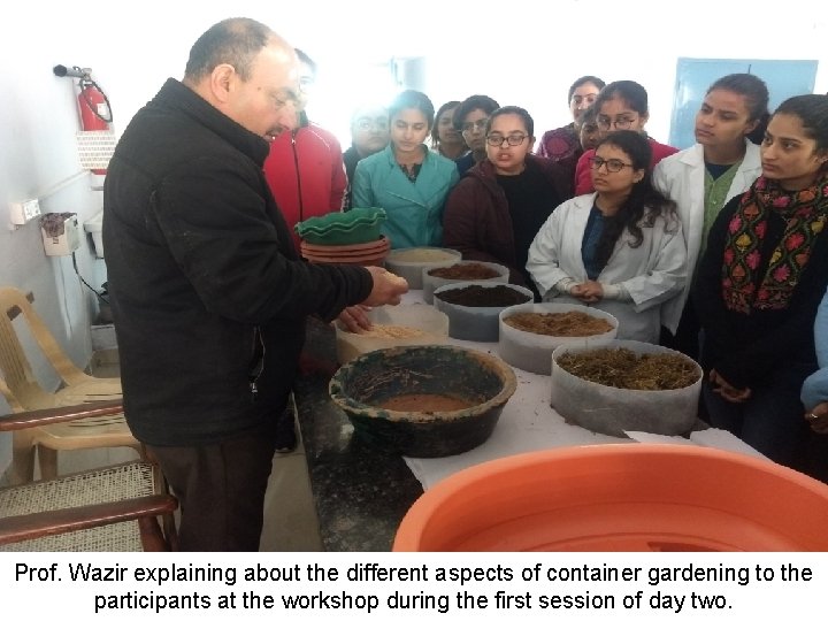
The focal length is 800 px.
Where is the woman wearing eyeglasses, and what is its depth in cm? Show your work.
Location: (614, 242)
Edge pixels: (619, 336), (621, 131)
Span in the image = √((621 - 619)² + (336 - 131)²) = 205 px
Real span ≈ 66.6 cm
Distance from the camera = focal length · real span / span in the image = 800 · 66.6 / 205 = 259.9 cm
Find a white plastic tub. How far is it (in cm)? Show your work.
Location: (543, 344)
Edge pixels: (498, 347), (616, 320)
Span in the image = √((616 - 498)² + (347 - 320)²) = 121 px
Real span ≈ 31.7 cm
Distance from the camera = focal length · real span / span in the image = 800 · 31.7 / 121 = 209.6 cm
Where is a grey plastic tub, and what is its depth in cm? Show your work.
Location: (623, 400)
Edge pixels: (551, 386), (697, 411)
Span in the image = √((697 - 551)² + (411 - 386)²) = 148 px
Real span ≈ 32.6 cm
Distance from the camera = focal length · real span / span in the image = 800 · 32.6 / 148 = 176.2 cm
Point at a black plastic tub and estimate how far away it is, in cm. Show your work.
Location: (426, 384)
Edge pixels: (331, 398), (513, 393)
Span in the image = √((513 - 331)² + (398 - 393)²) = 182 px
Real span ≈ 41.6 cm
Distance from the camera = focal length · real span / span in the image = 800 · 41.6 / 182 = 182.9 cm
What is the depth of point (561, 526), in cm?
130.7
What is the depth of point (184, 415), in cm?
180.0
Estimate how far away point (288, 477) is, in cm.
307.8
